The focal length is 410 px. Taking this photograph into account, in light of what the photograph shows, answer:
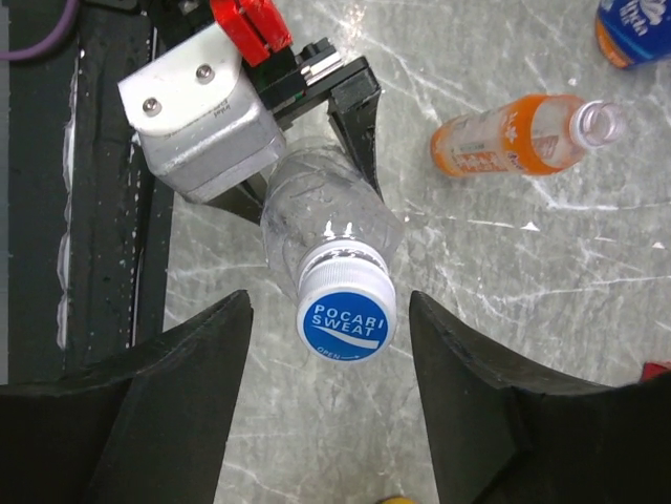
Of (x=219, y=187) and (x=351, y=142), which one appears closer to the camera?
(x=219, y=187)

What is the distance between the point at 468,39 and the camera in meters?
0.46

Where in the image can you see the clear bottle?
[325, 226]

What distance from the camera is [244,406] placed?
1.575 feet

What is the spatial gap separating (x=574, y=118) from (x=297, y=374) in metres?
0.38

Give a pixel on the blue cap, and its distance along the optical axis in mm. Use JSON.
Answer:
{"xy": [346, 315], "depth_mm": 118}

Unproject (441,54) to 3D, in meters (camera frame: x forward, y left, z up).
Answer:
(0.452, -0.109, 0.216)

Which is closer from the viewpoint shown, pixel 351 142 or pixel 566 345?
pixel 351 142

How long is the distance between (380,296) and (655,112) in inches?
22.91

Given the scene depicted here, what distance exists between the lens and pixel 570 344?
1.805ft

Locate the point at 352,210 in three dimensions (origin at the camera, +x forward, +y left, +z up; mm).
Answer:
(149, -3, 14)

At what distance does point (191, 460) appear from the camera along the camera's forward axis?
3.72 inches

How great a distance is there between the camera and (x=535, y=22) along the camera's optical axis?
0.47 m

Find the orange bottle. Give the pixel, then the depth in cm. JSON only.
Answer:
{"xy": [503, 142], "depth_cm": 32.0}

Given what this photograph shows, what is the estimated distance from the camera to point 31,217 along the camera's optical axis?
402 mm

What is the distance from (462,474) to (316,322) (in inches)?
2.15

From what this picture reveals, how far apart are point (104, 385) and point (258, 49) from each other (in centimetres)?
9.8

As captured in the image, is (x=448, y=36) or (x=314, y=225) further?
(x=448, y=36)

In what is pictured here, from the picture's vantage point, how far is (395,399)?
0.52m

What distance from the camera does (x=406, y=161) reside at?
465 millimetres
